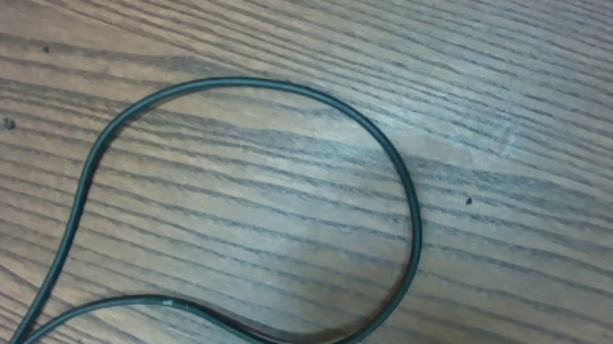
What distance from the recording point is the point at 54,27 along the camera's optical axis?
24.7cm

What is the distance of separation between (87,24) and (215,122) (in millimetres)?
78

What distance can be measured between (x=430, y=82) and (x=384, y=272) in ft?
0.269

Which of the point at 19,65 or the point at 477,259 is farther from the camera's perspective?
the point at 19,65

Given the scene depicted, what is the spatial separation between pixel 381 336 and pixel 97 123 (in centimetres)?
16.1

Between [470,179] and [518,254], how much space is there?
0.037m

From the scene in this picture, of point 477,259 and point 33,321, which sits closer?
point 477,259

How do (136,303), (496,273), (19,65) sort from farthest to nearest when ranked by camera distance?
(19,65), (136,303), (496,273)

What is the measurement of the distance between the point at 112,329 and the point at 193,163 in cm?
8.6

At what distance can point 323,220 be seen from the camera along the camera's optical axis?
0.221m

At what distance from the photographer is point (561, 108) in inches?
8.18

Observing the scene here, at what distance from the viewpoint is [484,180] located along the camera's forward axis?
0.211m

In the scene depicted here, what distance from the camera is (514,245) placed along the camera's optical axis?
0.207 meters

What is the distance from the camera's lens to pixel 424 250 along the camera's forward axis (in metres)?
0.213

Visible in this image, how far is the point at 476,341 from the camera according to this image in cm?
20.7

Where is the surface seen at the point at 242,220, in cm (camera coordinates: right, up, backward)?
(-2.8, -2.2, -22.7)

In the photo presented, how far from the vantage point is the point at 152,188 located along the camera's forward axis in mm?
234

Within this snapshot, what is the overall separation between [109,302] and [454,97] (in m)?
0.176

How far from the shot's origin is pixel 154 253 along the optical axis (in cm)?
23.3

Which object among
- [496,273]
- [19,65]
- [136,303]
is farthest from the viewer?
[19,65]

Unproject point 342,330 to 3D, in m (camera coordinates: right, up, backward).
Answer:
(0.015, -0.068, -0.216)

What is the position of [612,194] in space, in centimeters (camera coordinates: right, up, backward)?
(12.2, -0.9, -20.2)

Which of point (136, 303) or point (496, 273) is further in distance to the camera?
point (136, 303)
